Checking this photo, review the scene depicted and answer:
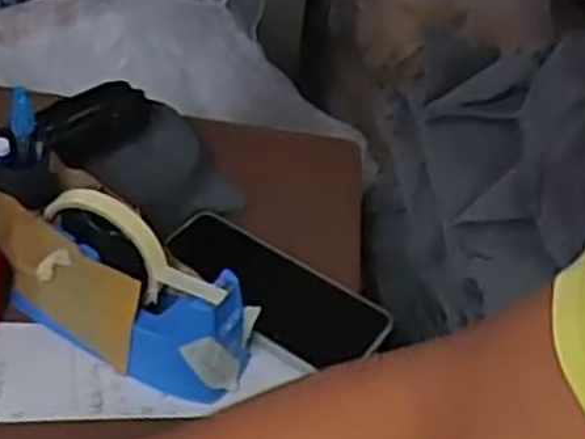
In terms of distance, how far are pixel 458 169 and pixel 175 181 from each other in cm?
23.3

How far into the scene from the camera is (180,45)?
938 mm

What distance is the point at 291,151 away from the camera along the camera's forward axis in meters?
0.77

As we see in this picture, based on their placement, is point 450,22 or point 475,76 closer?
point 475,76

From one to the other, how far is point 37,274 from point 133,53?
1.204 feet

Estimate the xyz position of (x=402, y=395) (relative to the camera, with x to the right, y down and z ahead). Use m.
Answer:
(0.041, 0.067, 0.356)

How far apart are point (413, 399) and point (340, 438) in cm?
3.4

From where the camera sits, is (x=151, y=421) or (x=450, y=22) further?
(x=450, y=22)

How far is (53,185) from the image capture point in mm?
605

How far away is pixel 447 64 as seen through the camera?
0.82 metres

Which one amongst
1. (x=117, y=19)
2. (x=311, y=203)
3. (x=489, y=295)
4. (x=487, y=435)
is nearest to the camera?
(x=487, y=435)

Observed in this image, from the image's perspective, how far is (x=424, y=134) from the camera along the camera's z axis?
78.8 centimetres

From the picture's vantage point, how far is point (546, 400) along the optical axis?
1.038 feet

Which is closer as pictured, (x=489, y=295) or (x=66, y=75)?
(x=489, y=295)

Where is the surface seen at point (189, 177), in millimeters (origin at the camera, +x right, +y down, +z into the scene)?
(-79, -32, 682)

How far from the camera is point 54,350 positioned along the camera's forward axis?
0.59 meters

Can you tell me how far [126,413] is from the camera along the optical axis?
55.6cm

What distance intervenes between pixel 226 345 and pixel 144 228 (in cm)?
9.0

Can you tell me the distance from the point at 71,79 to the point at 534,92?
434mm

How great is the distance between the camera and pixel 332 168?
0.77m

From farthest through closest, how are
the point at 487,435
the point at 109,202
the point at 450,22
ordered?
1. the point at 450,22
2. the point at 109,202
3. the point at 487,435

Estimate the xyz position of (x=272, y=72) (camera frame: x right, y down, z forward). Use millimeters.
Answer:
(-23, -165, 1008)

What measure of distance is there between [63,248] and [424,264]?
11.56 inches
